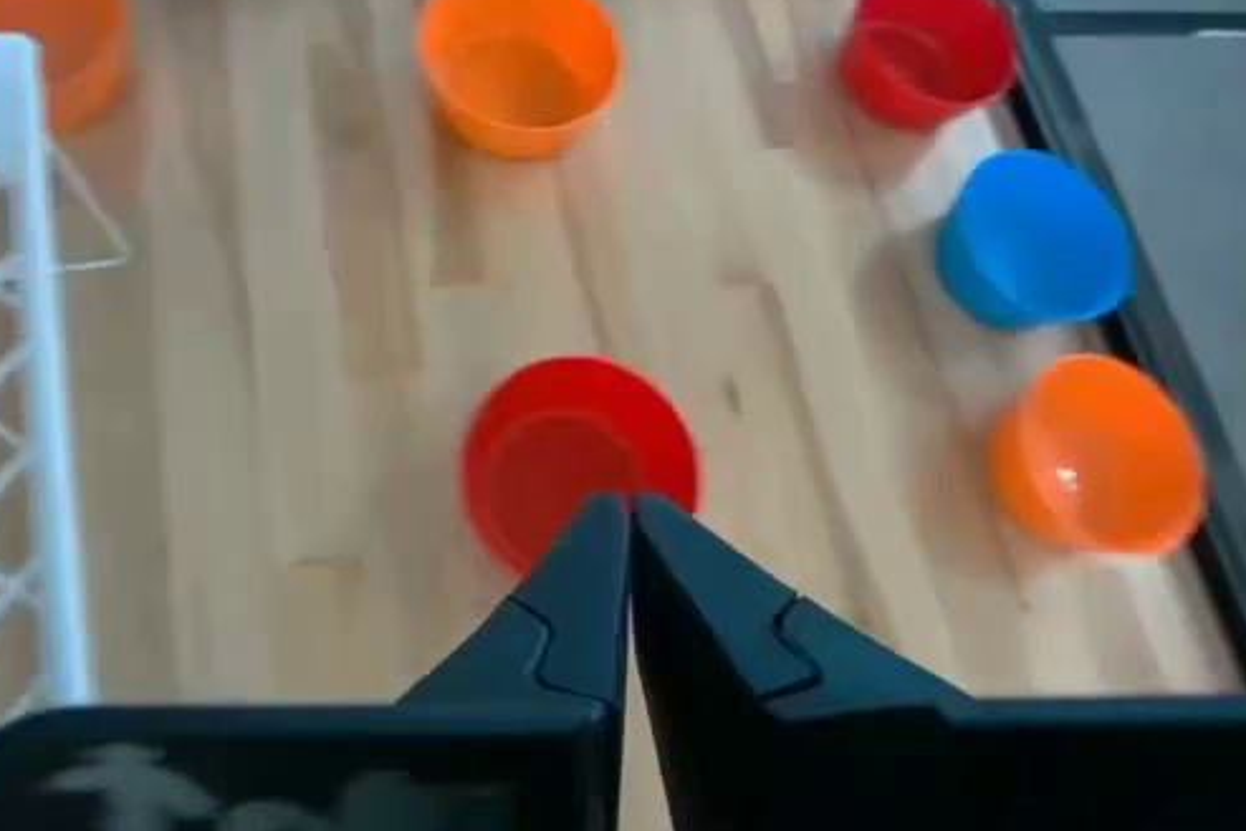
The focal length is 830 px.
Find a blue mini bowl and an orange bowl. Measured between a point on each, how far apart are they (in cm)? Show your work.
Blue mini bowl: at (1034, 246), depth ≈ 54.6 cm
Orange bowl: at (1095, 450), depth ≈ 50.9 cm
Difference in the image plane ≈ 13.5 cm
Depth difference = 54.6 − 50.9 = 3.7 cm
Distance = √(difference in the image plane² + depth difference²) = √(13.5² + 3.7²) = 14.0 cm
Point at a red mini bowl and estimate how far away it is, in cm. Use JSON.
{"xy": [580, 435], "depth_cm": 45.0}
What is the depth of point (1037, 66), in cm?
60.0
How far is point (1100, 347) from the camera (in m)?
0.547
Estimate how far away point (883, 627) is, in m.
0.454
